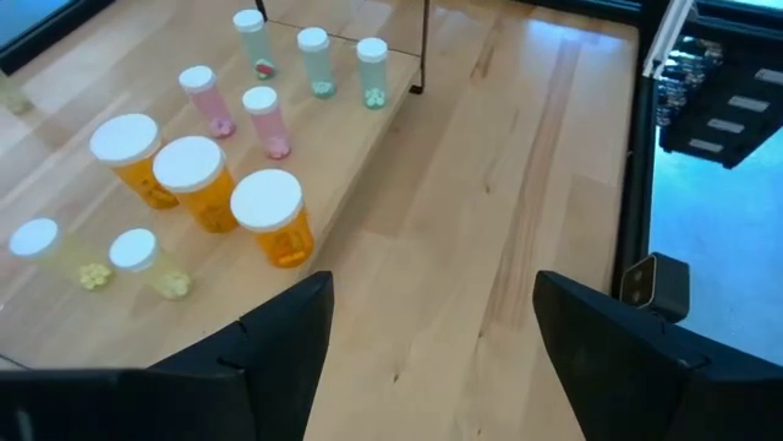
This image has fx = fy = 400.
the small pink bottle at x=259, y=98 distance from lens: 31 cm
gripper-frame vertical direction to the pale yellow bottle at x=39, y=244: down
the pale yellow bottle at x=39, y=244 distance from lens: 24 cm
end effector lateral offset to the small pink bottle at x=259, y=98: left 12 cm
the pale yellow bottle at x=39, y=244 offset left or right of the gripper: left 23 cm
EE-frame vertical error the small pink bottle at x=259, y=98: up 4 cm
